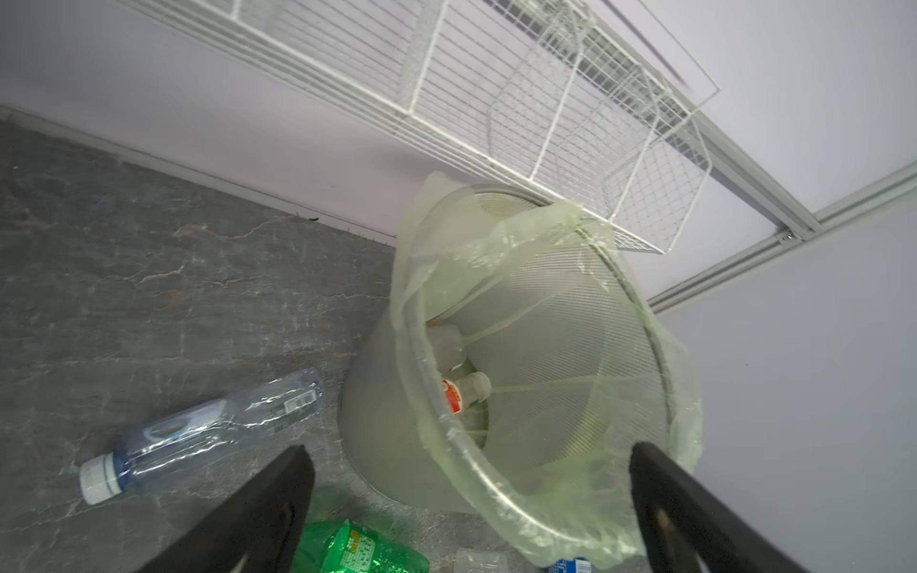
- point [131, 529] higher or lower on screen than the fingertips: lower
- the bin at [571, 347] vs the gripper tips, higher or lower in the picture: higher
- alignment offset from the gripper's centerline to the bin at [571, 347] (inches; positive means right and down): [+5, +6]
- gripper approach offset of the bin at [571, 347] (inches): 10
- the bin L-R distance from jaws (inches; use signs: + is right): +5
